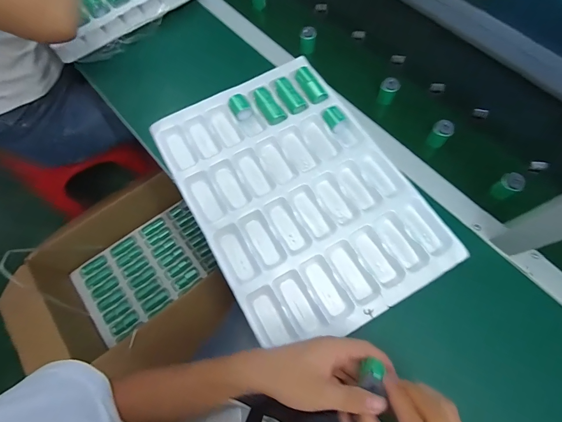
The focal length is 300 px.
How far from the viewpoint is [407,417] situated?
0.871 ft

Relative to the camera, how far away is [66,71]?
2.297 feet

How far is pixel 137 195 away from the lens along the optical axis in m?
0.939

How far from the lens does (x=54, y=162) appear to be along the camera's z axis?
781 millimetres

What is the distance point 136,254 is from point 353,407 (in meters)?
0.883

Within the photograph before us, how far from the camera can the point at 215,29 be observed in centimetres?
72.1

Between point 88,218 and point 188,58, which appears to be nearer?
point 188,58

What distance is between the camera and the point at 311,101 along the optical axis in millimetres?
544

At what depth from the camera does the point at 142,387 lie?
0.351m

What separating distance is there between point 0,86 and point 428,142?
0.865 meters

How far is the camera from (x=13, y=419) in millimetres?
255

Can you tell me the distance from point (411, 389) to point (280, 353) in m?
0.133

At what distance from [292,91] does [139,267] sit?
756 mm

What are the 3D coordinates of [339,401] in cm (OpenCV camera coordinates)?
(5.7, 18.5, 29.3)

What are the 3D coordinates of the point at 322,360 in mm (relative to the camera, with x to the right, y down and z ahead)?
(43, 158, 320)

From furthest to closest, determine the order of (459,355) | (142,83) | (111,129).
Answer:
(111,129) > (142,83) > (459,355)

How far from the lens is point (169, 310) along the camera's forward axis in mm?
756

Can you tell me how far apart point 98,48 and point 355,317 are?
2.235 ft

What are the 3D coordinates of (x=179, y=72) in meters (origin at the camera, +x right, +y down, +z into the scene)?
(-0.245, -0.332, 0.728)

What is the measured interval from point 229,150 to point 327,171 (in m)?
0.170

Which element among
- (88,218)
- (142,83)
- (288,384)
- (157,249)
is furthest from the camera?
(157,249)

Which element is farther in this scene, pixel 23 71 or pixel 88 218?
pixel 88 218

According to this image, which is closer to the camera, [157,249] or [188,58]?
[188,58]
